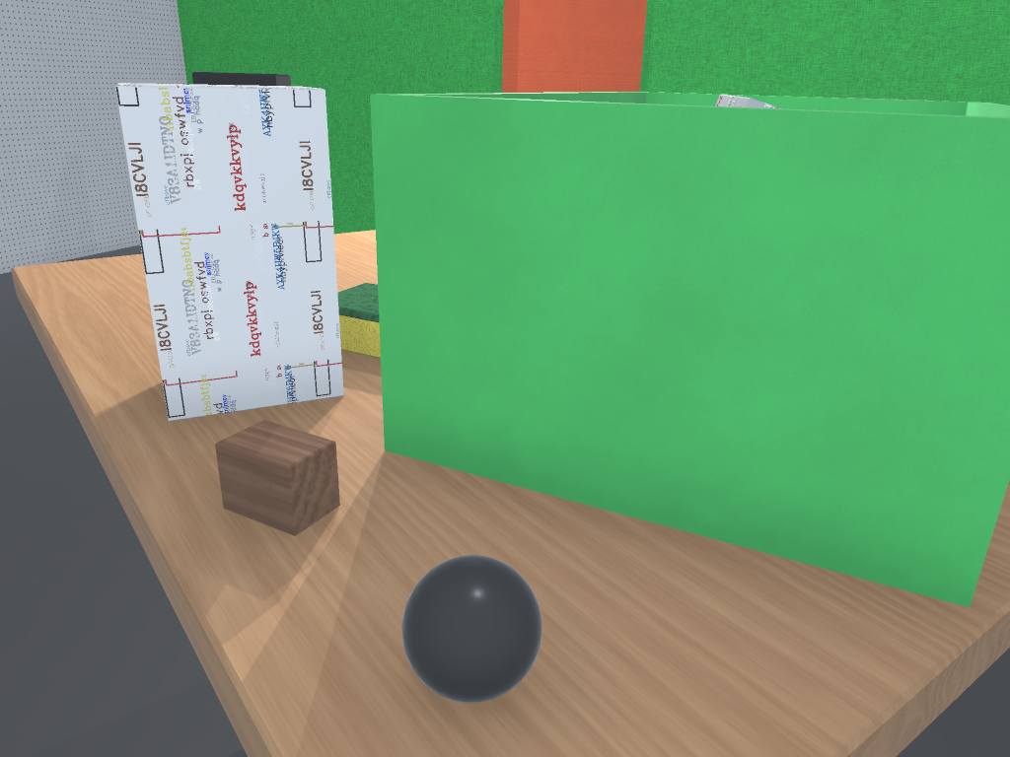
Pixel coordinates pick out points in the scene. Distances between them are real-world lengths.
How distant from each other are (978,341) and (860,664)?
0.114 m

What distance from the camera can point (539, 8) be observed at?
221.0 centimetres

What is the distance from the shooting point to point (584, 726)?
0.221 m

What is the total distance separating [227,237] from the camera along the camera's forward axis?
0.386 m

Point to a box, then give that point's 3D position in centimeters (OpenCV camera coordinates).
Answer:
(236, 242), at (-14.0, -7.0, 38.8)

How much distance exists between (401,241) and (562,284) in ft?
0.258

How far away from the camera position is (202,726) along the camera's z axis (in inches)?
38.87

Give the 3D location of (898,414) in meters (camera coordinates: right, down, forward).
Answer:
(0.140, 0.013, 0.266)

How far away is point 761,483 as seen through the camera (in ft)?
0.974

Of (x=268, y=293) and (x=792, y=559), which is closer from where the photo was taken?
(x=792, y=559)

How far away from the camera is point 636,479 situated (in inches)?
12.66

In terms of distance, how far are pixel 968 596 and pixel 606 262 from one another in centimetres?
18.3

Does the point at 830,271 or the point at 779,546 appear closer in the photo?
the point at 830,271

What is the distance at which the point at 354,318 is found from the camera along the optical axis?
1.649 feet

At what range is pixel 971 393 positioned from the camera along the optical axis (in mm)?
253

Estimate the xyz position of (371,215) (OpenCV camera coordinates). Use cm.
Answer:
(-63.3, -77.4, 354.5)

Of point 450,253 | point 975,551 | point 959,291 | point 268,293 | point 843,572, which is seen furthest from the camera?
point 268,293

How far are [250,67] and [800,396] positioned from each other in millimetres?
3847
